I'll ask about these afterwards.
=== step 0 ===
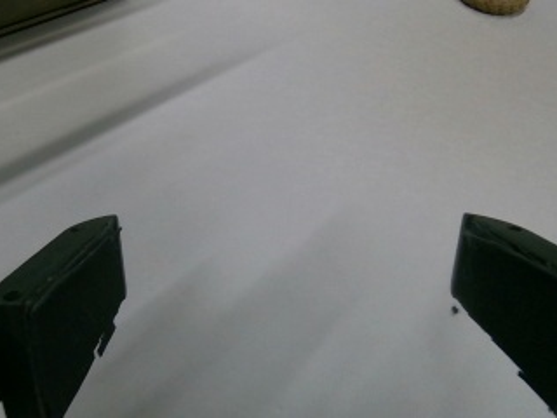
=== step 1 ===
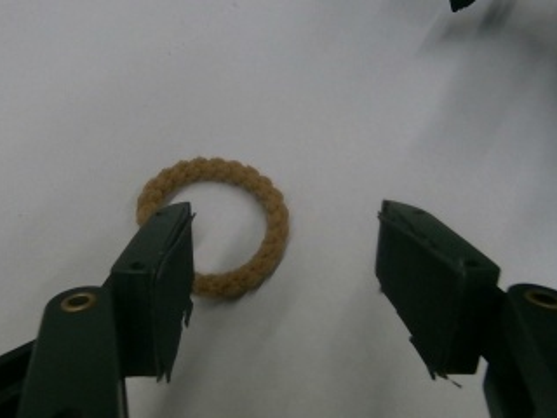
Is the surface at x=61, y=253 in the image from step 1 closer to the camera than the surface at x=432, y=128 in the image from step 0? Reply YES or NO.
YES.
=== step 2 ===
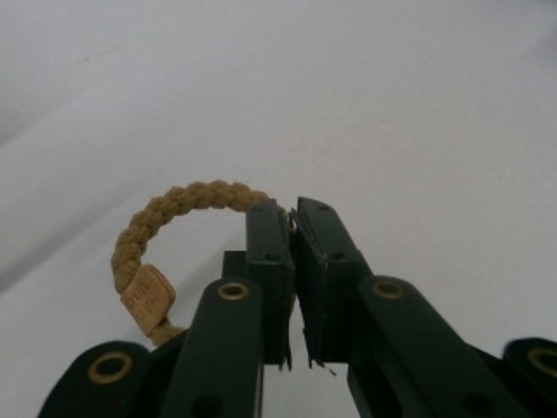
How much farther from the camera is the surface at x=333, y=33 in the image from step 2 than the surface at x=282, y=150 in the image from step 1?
8.3 centimeters.
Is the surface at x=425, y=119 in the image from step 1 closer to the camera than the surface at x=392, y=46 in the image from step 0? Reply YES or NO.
YES.
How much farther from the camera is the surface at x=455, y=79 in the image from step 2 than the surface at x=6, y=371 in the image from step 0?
18.3 centimeters.
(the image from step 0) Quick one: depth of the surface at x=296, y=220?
14.9 centimeters.
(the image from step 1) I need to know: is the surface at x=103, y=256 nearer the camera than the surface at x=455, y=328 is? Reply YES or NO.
NO.
